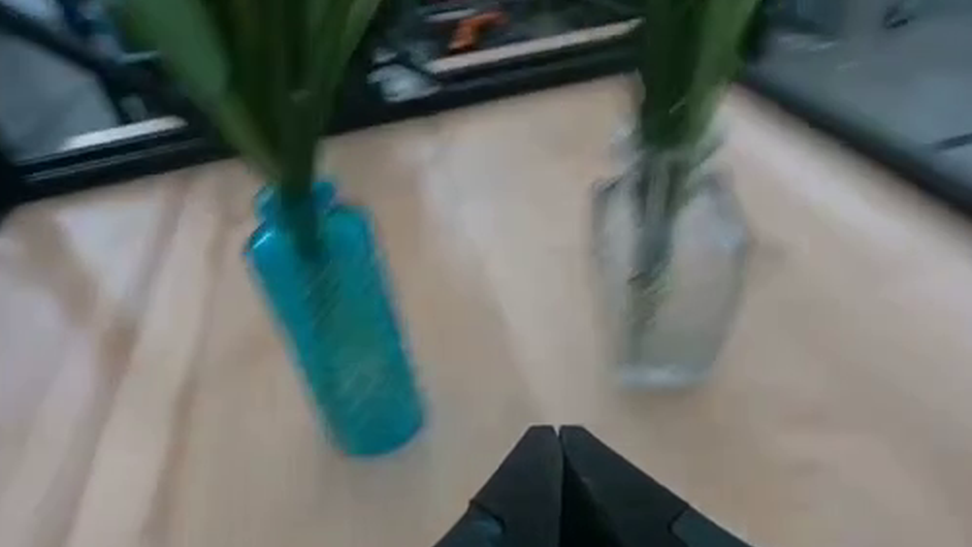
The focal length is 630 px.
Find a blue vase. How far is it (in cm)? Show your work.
Pixel: (324, 286)
Endpoints: (283, 335), (391, 296)
Apparent size = √((391 − 283)² + (335 − 296)²) = 115 px
Actual size ≈ 4.9 cm
Distance = focal length × actual size / apparent size = 630 × 4.9 / 115 = 26.8 cm
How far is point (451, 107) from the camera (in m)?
0.683
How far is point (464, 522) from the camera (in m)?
0.069
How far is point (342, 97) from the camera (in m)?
0.655
